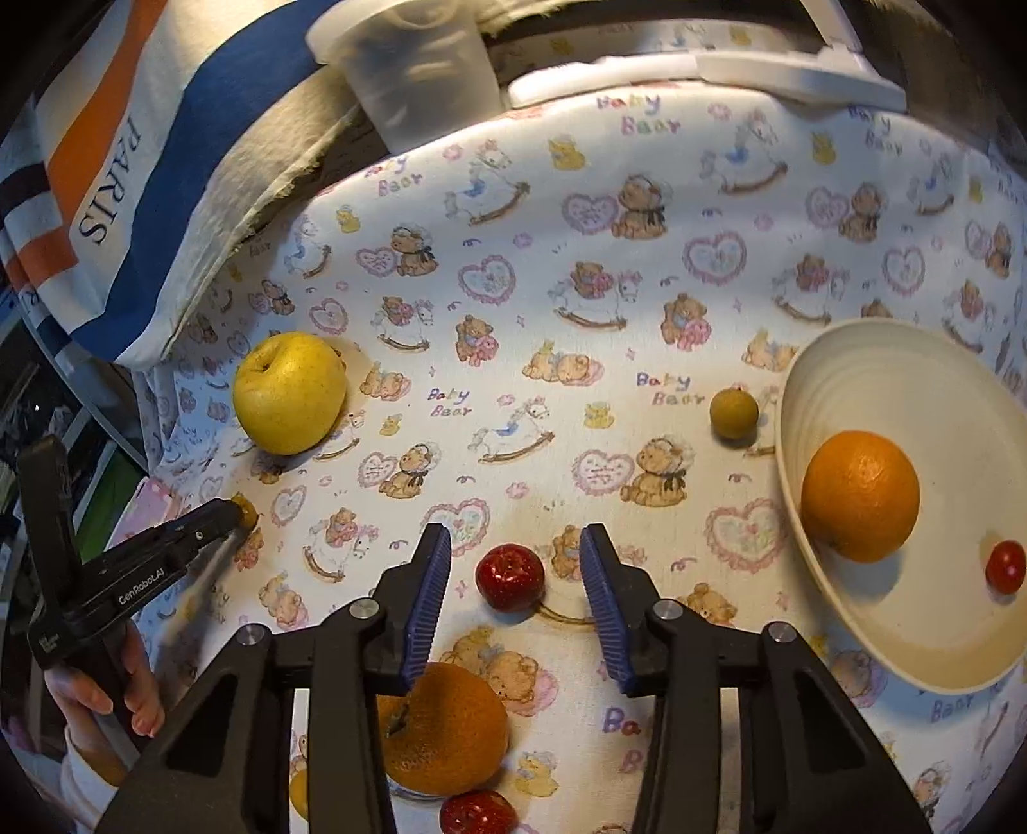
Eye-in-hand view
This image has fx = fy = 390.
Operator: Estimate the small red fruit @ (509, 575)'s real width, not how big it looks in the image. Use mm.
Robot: I'd say 27 mm.
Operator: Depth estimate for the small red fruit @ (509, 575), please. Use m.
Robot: It's about 0.140 m away.
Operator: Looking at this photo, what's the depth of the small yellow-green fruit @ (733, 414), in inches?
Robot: Approximately 6.1 in.
